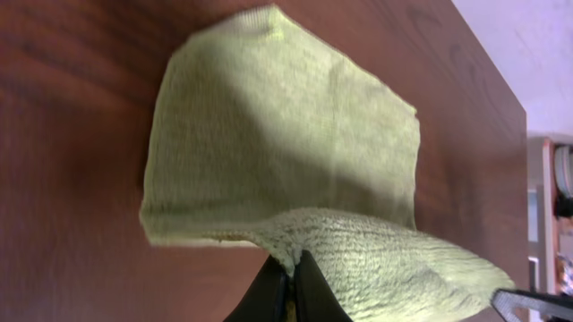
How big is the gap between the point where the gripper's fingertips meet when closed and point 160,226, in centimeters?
9.3

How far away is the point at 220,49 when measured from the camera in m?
0.187

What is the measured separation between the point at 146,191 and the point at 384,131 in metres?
0.243

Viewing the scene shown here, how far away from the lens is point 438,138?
41.0 centimetres

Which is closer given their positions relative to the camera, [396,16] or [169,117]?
[169,117]

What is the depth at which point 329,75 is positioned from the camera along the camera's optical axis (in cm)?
25.5

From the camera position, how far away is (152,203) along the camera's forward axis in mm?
156

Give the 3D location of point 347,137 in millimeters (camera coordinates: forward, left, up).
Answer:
(269, -54, 23)

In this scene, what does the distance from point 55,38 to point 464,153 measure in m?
0.529

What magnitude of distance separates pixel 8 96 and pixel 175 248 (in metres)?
0.103

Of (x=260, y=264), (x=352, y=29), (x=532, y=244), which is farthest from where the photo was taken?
(x=532, y=244)

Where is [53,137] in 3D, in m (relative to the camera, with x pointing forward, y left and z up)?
(0.130, 0.107, 0.011)

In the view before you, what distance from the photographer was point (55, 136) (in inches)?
5.17

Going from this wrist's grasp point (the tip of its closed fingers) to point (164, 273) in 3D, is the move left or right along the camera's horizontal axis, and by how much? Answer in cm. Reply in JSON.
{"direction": "left", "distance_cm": 6.8}

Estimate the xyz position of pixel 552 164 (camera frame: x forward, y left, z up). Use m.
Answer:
(1.035, -0.950, -0.009)

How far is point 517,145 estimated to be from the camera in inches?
29.26

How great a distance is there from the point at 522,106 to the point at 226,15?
0.915 metres

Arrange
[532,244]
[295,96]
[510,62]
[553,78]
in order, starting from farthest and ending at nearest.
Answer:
[532,244] → [553,78] → [510,62] → [295,96]

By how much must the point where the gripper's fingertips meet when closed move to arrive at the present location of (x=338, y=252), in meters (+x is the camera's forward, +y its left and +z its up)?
(0.016, -0.020, -0.001)

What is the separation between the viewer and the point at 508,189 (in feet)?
2.154

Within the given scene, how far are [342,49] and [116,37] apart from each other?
19.1cm

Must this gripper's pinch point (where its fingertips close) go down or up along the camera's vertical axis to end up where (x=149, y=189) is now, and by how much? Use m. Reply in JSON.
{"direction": "up", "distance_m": 0.019}

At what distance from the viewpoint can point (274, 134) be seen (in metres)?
0.213

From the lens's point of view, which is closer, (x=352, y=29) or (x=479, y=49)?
(x=352, y=29)

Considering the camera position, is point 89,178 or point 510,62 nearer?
point 89,178

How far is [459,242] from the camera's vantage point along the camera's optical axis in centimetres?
44.8

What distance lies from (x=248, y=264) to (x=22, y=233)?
0.391ft
